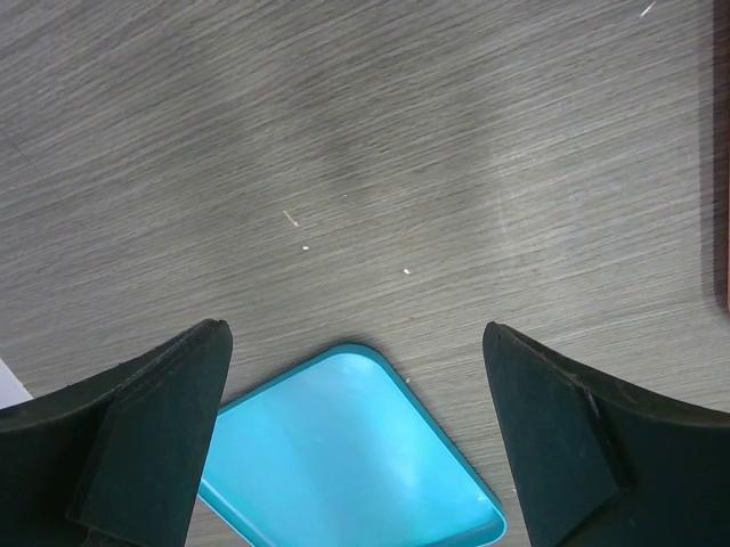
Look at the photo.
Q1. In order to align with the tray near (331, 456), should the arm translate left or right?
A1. left

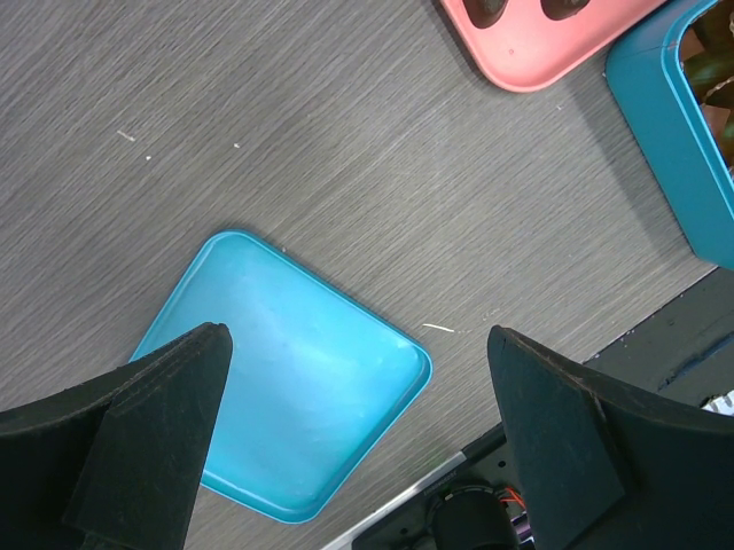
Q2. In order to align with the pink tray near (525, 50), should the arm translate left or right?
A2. right

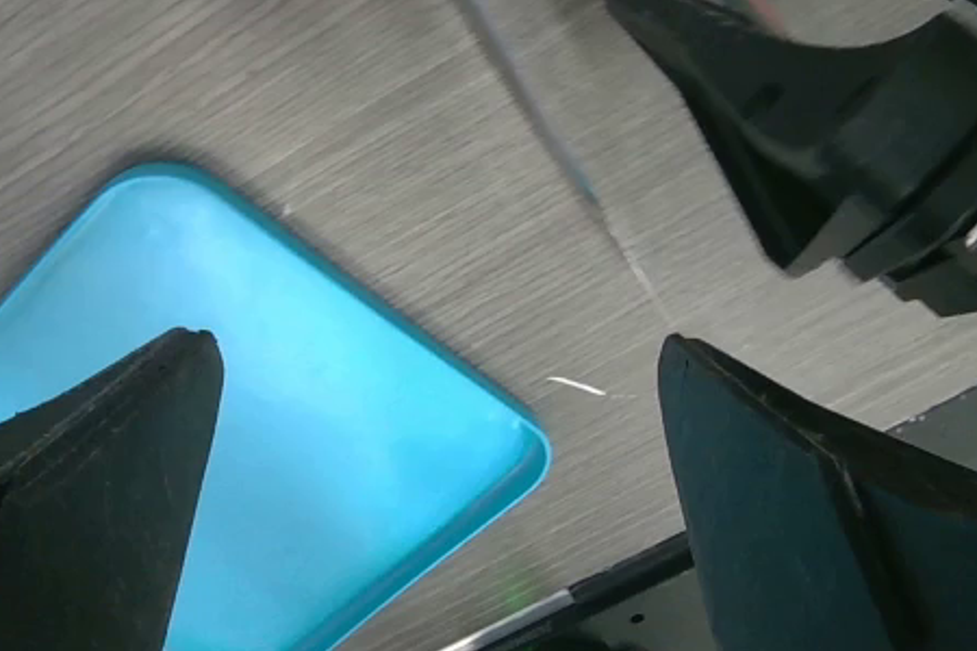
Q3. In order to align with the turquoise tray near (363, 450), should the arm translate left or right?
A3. left

